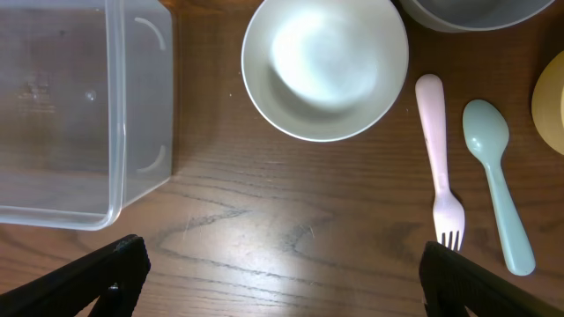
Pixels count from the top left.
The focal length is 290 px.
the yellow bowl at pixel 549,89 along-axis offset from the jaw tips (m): 0.142
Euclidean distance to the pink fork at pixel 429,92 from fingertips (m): 0.208
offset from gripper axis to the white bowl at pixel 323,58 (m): 0.037 right and 0.046 up
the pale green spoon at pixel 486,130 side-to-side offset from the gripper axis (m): 0.170 right
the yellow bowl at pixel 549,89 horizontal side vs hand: right
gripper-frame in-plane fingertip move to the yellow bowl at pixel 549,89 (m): 0.199 right and 0.030 up
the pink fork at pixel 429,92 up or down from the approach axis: up
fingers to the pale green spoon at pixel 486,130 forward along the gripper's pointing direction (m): 0.151
